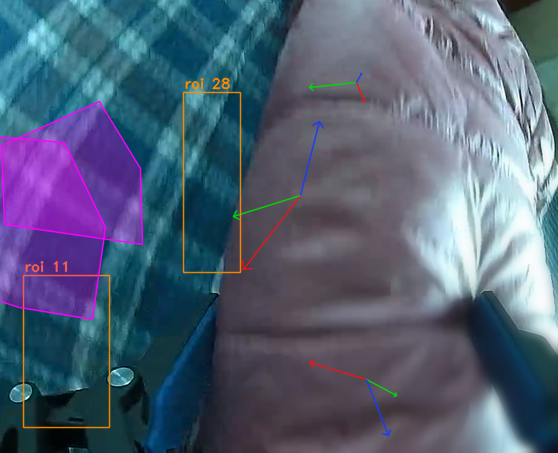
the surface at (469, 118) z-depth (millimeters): 128
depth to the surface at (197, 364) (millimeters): 90
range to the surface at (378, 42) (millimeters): 111
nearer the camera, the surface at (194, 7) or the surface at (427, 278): surface at (427, 278)
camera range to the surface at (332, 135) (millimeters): 99
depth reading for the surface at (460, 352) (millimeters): 89
